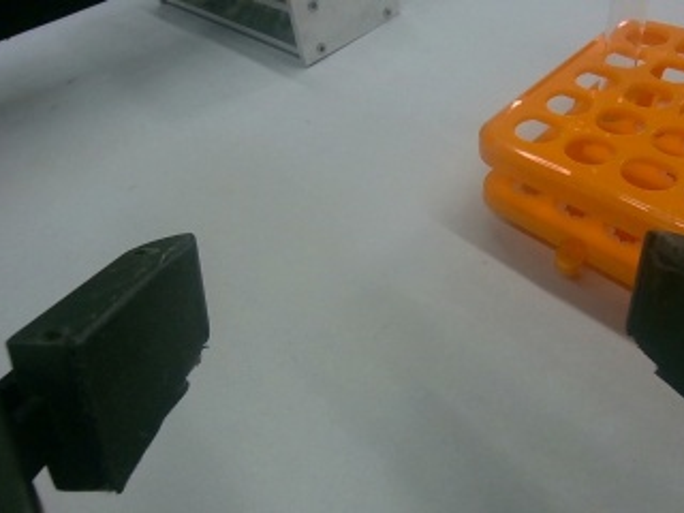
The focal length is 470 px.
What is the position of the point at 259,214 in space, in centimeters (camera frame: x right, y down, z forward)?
(-4.3, -2.2, 25.2)

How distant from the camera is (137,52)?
1.368ft

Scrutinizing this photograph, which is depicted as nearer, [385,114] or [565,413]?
[565,413]

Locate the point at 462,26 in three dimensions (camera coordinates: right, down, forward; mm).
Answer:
(92, -176, 346)

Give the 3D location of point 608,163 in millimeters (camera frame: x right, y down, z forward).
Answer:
(96, -34, 159)

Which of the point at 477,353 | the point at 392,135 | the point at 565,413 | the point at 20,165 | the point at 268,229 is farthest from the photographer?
the point at 20,165

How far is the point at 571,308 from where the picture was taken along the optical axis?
0.18 meters

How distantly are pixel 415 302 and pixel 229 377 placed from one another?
82 millimetres

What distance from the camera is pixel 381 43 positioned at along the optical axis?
0.35 meters

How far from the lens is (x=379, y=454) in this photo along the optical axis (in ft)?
0.52

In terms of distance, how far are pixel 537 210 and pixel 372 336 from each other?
0.279 ft

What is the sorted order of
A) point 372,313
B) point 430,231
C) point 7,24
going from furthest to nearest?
point 7,24 > point 430,231 > point 372,313

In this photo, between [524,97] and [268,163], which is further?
[268,163]

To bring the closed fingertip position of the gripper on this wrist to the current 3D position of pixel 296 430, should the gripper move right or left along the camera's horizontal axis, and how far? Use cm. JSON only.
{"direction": "left", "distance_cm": 3.5}

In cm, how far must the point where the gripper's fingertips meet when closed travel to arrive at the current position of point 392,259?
10.3

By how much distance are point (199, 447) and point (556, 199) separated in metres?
0.16

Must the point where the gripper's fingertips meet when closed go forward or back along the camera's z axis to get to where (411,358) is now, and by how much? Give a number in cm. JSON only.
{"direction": "forward", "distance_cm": 7.0}

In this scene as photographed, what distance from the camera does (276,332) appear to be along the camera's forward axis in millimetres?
201

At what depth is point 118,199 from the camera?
28.3 centimetres

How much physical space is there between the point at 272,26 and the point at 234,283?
0.741 ft

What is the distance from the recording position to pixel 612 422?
15.0 centimetres

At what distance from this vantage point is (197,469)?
17.0 centimetres

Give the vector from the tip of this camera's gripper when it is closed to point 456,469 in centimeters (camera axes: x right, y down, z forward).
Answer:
(1.9, 6.4, 4.0)

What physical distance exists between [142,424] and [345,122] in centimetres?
24.7

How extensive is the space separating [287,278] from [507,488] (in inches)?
4.94

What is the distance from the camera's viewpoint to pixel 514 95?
279mm
